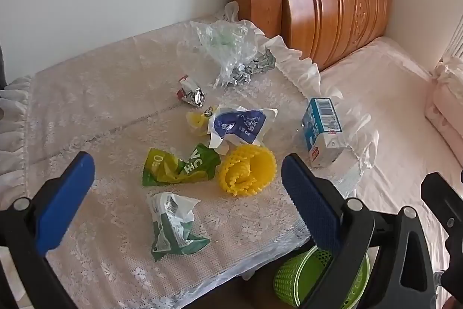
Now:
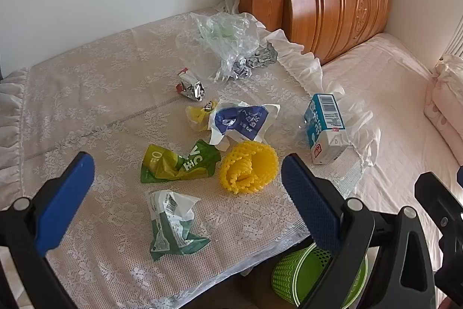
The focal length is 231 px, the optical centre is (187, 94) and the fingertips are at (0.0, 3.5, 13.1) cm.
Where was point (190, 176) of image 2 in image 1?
[190, 179]
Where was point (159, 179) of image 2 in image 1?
[160, 183]
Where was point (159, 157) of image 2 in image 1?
[160, 161]
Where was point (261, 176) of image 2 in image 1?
[259, 179]
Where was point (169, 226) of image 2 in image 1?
[170, 227]
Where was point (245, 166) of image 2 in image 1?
[244, 169]
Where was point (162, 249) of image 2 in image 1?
[163, 249]
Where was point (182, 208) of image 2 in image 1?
[182, 210]
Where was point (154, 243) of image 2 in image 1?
[156, 244]
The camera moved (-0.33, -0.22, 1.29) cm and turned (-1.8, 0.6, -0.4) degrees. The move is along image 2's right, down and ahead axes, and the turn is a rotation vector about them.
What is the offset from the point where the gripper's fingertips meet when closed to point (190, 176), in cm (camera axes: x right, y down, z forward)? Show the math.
Same point in image 1: (190, 179)
Lens distortion: small
Corrected for the turn = (190, 179) rotated by (1.8, -0.6, 0.4) degrees = (187, 171)
Parallax in y = 171 - 176 = -5 px, too small to triangulate
Estimated depth: about 32.1 cm
Right of the camera: about 0.4 cm
Down from the camera: about 11.9 cm
From the fingertips = (right, down, depth) - fingertips = (0.4, 11.9, 32.1) - (0.0, 3.5, 13.1) = (0.4, 8.4, 19.0) cm
Would closing now pinch that exact spot? no
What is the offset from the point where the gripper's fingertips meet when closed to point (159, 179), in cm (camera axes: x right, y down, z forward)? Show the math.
Same point in image 1: (160, 183)
Lens distortion: small
Corrected for the turn = (160, 183) rotated by (1.8, -0.6, 0.4) degrees = (157, 175)
Parallax in y = 175 - 179 = -4 px, too small to triangulate
Estimated depth: about 32.3 cm
Right of the camera: about -4.1 cm
Down from the camera: about 12.6 cm
From the fingertips = (right, down, depth) - fingertips = (-4.1, 12.6, 32.3) - (0.0, 3.5, 13.1) = (-4.1, 9.1, 19.2) cm
Would closing now pinch that exact spot? no
